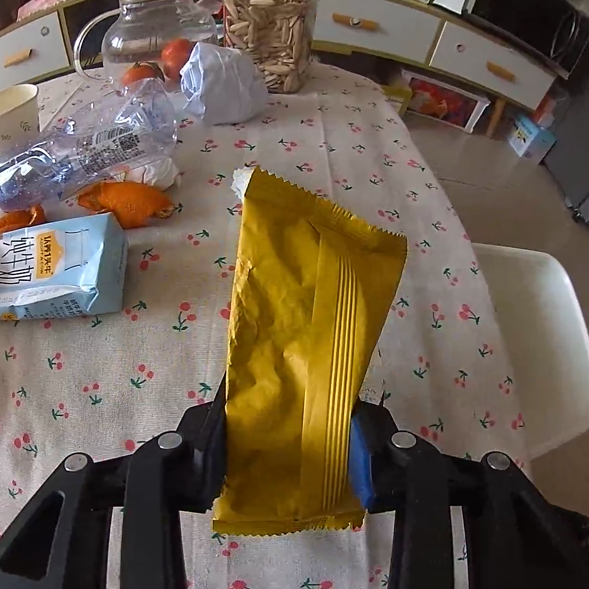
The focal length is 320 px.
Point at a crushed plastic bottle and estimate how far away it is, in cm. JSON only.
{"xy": [85, 155], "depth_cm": 14.3}
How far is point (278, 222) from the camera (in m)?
0.105
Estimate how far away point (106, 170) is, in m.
0.156
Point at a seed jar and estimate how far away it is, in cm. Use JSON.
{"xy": [270, 30], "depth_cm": 22.8}
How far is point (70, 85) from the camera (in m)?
0.279
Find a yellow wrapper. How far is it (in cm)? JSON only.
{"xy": [309, 332], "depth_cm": 10.0}
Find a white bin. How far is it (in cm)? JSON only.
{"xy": [549, 343], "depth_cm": 32.4}
